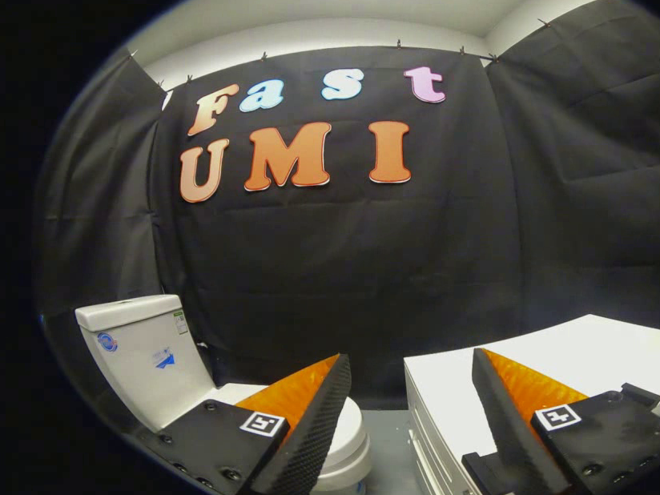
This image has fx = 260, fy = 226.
So how far away from us is point 573,279 in this picture?
=> Roughly 66.9 centimetres.
What's the camera depth reading for point 510,97?
=> Roughly 86.6 centimetres.
In this picture, how far from the camera is point 540,295?
=> Roughly 85.7 centimetres.
Could you estimate how far point 317,64 is from the camera?
=> Roughly 112.8 centimetres.
Tell me if point 279,360 is nearer to the camera than 60 centimetres.
=> No.
Where along the depth axis is point 229,295, counting from the camera?
=> Roughly 127.1 centimetres.
